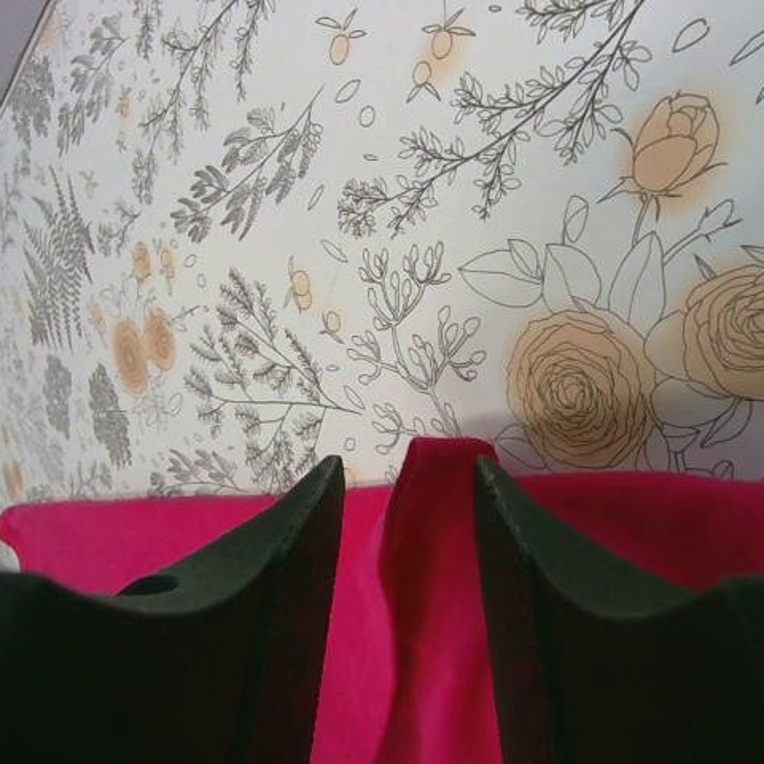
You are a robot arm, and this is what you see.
distance from fingertips to the red cloth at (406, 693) (millimetres) = 83
